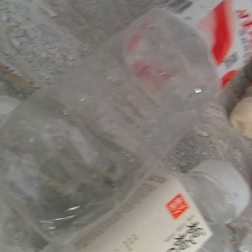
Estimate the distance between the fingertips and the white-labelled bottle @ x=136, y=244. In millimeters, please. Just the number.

35

